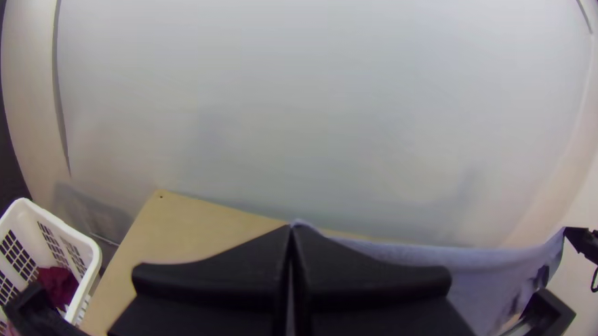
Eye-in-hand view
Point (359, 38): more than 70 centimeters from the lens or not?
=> No
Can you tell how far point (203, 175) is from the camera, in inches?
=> 20.1 inches or so.
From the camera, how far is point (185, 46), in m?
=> 0.357 meters or so.
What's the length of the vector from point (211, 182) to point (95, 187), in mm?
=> Around 427 millimeters.
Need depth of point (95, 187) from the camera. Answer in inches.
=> 20.5 inches or so.
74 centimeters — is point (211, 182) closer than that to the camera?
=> Yes
